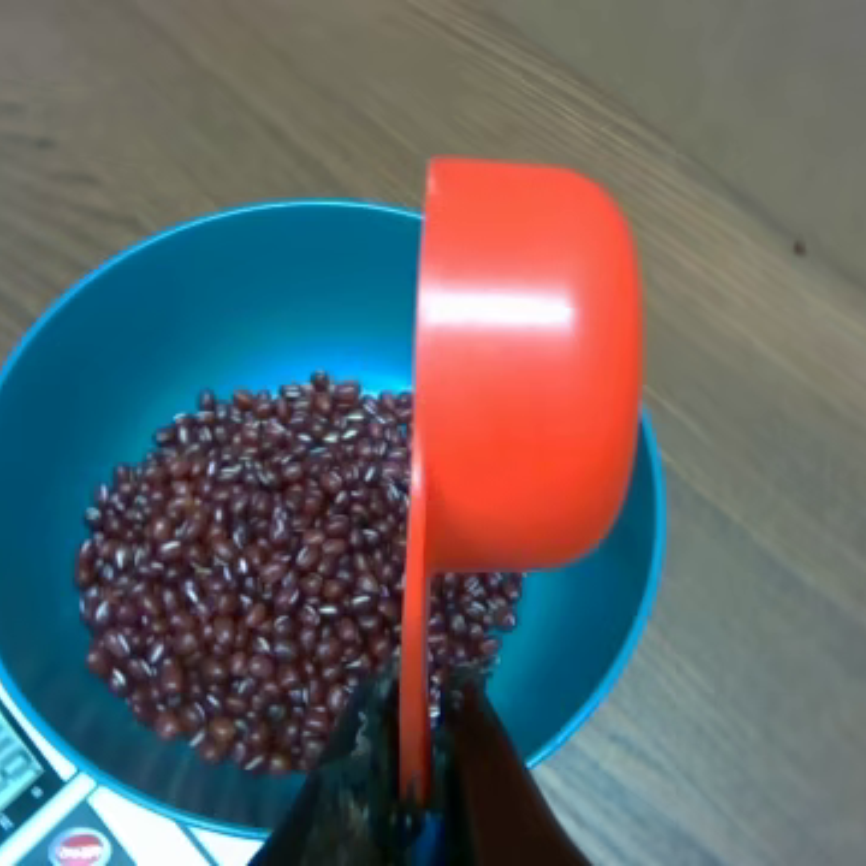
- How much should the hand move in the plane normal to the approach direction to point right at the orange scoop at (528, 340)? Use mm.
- right by 11 millimetres and up by 42 millimetres
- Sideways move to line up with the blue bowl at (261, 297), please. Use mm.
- left by 57 millimetres
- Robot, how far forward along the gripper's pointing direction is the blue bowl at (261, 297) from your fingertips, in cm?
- 16.8 centimetres
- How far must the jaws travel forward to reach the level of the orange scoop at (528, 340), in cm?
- 1.8 centimetres
